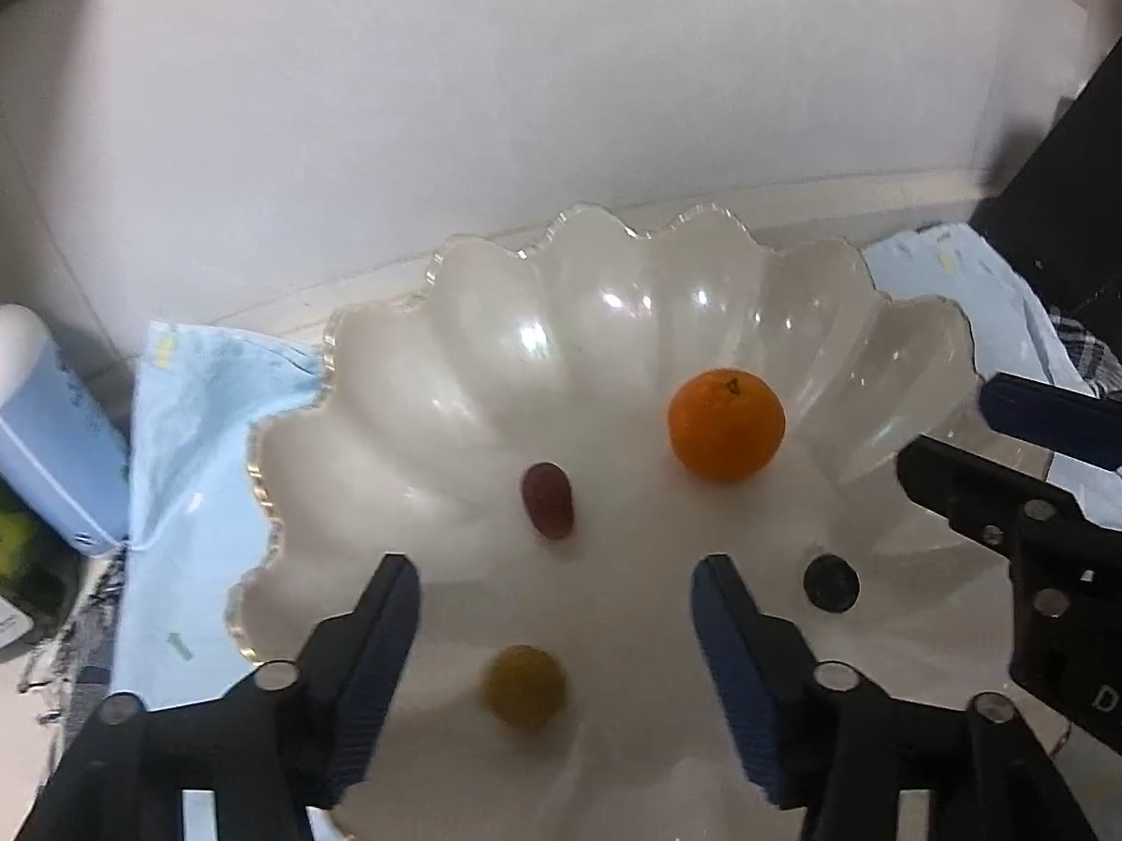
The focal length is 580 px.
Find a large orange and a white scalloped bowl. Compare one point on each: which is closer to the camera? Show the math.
Large orange: at (726, 421), depth: about 21.0 cm
White scalloped bowl: at (627, 828), depth: about 12.3 cm
Depths: 12.3 < 21.0
Answer: white scalloped bowl
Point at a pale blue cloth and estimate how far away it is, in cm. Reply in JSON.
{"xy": [205, 384], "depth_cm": 22.8}
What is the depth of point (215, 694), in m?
0.177
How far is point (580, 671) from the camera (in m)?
0.180
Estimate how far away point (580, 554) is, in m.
0.211
